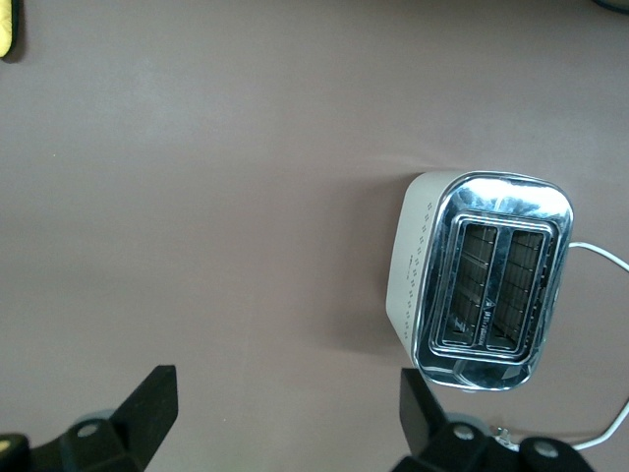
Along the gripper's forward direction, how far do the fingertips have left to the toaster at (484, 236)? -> Close to 261 millimeters.
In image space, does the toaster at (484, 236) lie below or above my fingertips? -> In the picture, the toaster at (484, 236) is above the fingertips.
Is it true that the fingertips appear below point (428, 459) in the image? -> No.
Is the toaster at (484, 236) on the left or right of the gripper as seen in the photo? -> Right, no doubt.
